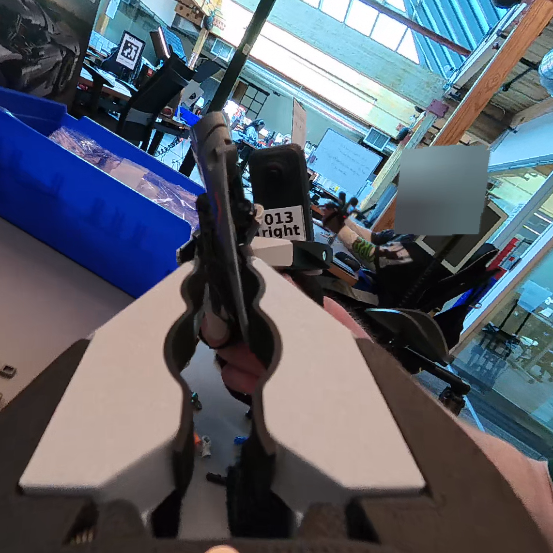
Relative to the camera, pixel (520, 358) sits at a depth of 163.6 in.
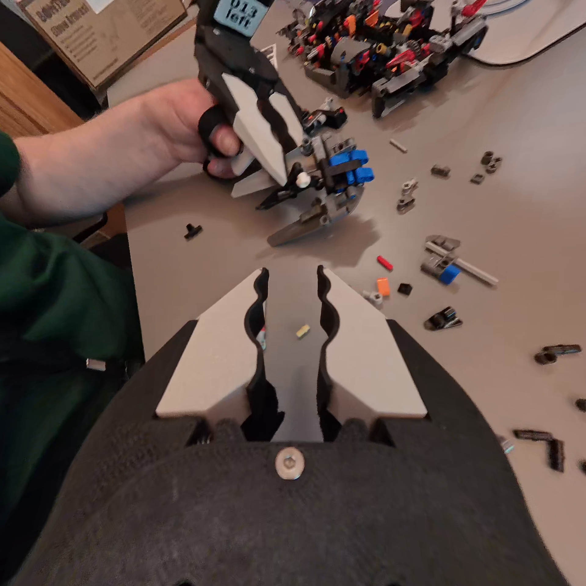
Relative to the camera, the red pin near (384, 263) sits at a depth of 8.1 in.
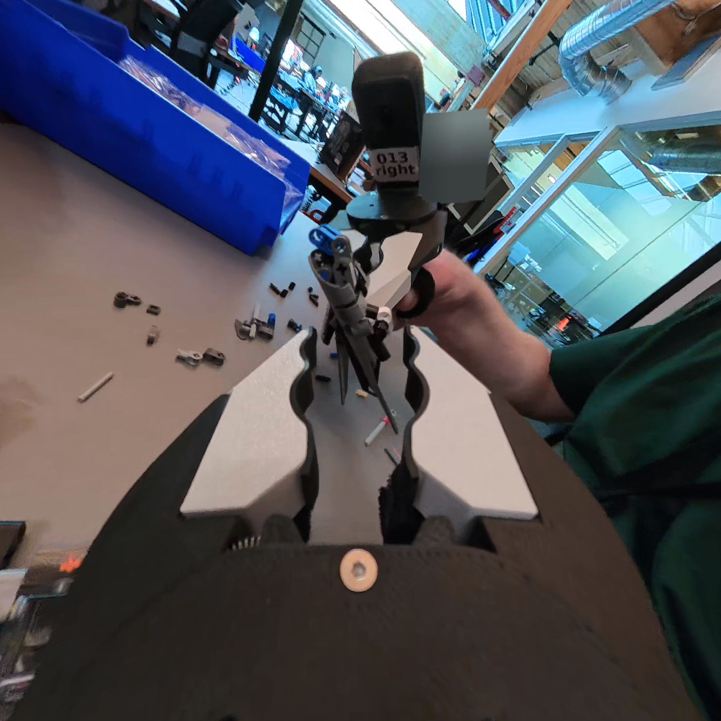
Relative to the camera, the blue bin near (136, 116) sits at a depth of 11.6 in.
